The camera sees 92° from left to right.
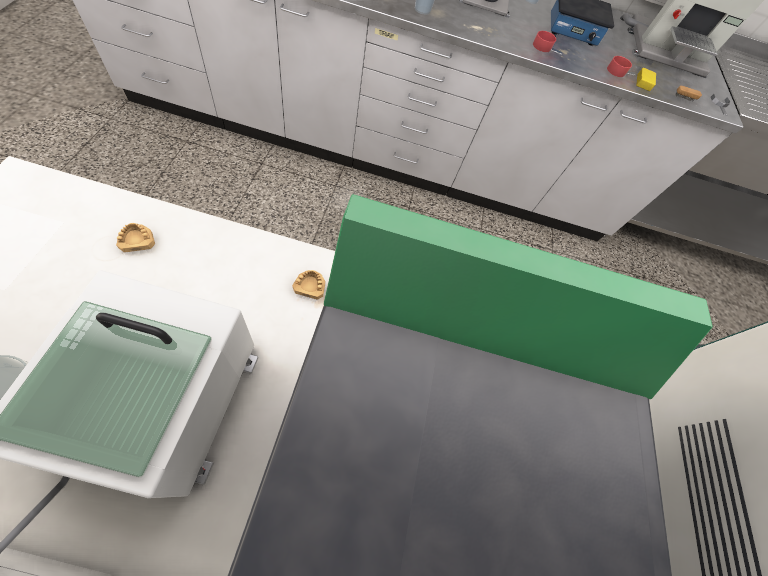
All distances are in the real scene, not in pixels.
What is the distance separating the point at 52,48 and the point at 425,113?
7.981ft

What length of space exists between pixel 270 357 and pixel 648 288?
2.125 feet

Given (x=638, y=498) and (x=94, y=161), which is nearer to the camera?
(x=638, y=498)

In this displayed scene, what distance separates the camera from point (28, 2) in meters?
2.51

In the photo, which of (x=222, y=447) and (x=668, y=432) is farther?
(x=222, y=447)

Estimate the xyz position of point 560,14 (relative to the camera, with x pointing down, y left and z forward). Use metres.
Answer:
(-1.141, -0.736, 1.554)

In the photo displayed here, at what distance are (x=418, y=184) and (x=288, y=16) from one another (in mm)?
1063

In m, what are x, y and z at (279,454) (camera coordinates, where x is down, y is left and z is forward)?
(0.146, 0.092, 0.327)

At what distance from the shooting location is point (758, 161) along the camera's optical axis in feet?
5.66

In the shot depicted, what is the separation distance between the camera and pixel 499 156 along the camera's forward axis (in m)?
1.93

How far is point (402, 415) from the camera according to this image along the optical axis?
0.36m

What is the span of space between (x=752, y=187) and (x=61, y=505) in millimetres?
2778

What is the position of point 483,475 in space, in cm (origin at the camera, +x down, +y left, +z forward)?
(17.5, -9.3, 34.7)

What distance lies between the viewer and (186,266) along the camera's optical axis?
0.83m

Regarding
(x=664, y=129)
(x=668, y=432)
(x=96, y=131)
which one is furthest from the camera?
(x=96, y=131)

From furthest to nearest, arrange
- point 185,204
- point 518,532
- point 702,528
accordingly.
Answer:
point 185,204 → point 702,528 → point 518,532

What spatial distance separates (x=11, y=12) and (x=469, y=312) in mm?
3723

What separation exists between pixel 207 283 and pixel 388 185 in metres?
1.63

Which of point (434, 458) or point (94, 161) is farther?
point (94, 161)

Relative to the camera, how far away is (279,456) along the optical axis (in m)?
0.33

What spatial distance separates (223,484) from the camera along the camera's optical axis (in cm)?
64.7

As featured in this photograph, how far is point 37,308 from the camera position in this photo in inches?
28.83

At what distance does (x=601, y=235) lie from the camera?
2286 millimetres
